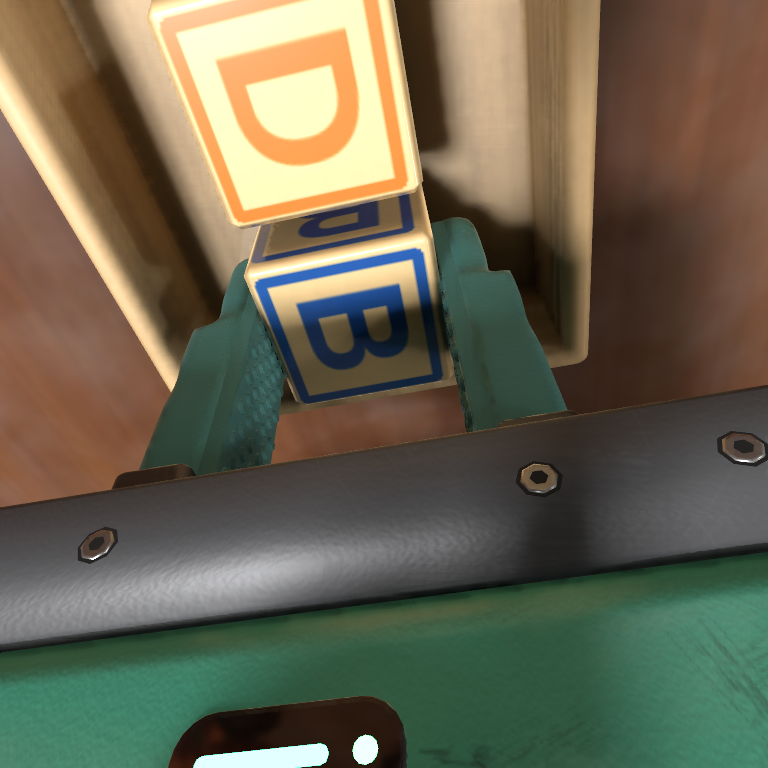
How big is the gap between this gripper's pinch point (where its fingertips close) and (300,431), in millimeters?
86

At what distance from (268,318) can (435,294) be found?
36 mm

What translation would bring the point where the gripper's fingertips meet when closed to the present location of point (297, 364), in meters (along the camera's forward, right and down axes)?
(-0.018, -0.013, 0.025)

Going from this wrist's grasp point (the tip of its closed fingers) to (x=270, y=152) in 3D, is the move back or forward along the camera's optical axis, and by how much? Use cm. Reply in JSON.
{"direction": "back", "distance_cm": 4.5}

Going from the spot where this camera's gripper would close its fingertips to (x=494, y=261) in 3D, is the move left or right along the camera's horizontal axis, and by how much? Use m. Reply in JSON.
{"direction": "right", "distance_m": 0.039}

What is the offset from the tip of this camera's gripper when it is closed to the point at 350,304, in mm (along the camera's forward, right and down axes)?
(-28, 0, 12)

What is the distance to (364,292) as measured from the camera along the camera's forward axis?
0.120 metres

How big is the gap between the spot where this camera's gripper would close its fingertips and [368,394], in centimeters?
3.3

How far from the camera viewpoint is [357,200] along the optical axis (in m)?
0.112

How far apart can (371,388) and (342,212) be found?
1.63 inches

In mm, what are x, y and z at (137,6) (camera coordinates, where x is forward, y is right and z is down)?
(123, -53, -82)

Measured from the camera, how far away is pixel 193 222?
15.5cm

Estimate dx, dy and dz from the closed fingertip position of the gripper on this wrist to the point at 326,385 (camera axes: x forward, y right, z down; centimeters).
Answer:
(-1.4, -0.7, 3.0)

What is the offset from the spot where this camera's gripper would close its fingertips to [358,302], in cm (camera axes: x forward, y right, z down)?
(-2.8, 0.1, 1.2)

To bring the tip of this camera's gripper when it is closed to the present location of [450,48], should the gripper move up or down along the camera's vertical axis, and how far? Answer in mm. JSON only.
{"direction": "up", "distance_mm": 47}

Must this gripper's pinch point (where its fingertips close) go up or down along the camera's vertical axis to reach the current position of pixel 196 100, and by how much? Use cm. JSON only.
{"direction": "up", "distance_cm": 2.0}

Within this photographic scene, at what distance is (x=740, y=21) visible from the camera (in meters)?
0.134

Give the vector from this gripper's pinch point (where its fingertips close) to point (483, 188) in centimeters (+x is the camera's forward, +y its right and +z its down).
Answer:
(0.2, 3.3, -2.3)

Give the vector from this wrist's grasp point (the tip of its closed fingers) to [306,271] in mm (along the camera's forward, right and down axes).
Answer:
(-34, -9, 7)

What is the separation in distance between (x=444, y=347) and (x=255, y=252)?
47 mm
